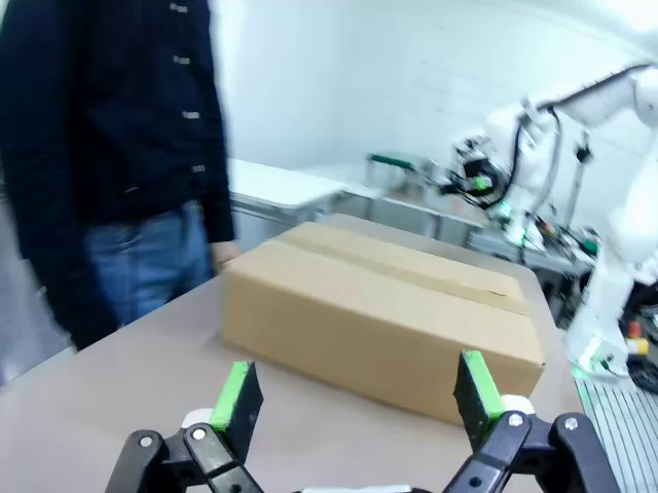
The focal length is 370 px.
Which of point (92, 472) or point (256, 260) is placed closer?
point (92, 472)

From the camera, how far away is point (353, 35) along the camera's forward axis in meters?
3.554

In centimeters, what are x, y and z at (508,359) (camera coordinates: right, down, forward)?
(16.9, 10.2, 31.6)

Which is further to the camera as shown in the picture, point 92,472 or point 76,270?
point 76,270

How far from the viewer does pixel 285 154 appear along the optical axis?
2.638 meters

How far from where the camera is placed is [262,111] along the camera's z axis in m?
2.193

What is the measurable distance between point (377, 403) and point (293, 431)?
102 mm

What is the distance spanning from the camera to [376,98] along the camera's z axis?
3.705 meters

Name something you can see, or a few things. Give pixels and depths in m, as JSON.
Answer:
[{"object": "taped-shut box", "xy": [382, 313], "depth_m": 0.355}]

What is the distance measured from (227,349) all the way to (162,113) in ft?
1.139

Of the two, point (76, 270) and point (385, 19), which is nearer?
point (76, 270)

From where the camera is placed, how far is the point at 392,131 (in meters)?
3.769

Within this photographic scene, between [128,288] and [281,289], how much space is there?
31.7 cm

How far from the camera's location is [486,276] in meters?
0.497

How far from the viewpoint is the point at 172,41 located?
46.6 cm

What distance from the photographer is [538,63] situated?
2.999 metres

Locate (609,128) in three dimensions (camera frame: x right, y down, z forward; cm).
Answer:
(279.2, -123.0, 283.7)

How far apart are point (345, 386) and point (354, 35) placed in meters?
4.028
